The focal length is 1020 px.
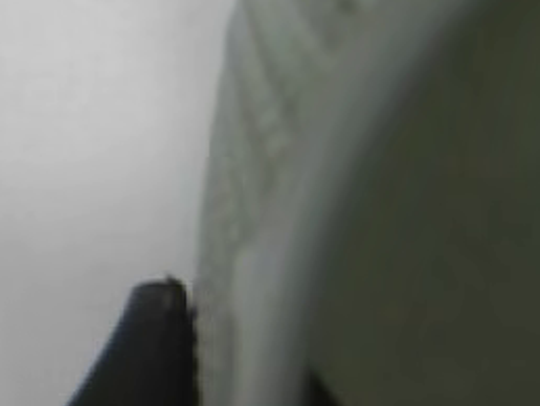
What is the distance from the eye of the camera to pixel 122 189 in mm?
207

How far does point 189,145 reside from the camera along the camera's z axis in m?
0.207

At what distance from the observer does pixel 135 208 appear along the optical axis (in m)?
0.208

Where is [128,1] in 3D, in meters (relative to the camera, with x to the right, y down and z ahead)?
(-0.028, -0.040, 0.202)

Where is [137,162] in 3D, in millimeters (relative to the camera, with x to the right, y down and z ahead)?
(-27, -8, 207)

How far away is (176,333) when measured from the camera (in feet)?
0.346

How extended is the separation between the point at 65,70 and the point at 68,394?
6.6 cm

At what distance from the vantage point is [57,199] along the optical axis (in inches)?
8.17

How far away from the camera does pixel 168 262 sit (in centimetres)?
21.0

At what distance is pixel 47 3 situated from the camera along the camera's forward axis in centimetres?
20.1

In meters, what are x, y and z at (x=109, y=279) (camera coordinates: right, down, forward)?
(-0.033, 0.016, 0.210)

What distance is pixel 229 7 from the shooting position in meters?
0.203

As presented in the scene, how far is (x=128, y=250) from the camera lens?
0.687ft
